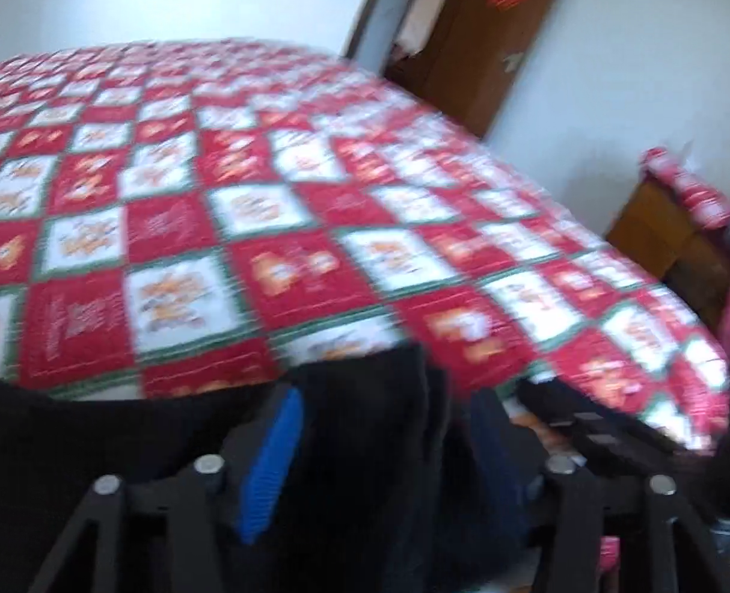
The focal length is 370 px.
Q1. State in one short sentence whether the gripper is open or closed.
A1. The gripper is open.

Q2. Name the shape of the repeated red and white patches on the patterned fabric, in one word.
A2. Square

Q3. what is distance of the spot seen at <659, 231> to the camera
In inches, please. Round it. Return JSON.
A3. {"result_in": 45}

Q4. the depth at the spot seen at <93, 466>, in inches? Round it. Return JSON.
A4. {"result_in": 5}

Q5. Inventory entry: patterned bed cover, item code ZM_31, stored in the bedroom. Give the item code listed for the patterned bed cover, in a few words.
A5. Item code ZM_31

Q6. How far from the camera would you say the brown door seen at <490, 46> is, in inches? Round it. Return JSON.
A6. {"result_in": 83}

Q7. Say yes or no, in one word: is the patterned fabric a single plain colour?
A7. No

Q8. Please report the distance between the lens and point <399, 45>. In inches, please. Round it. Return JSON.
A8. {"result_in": 149}

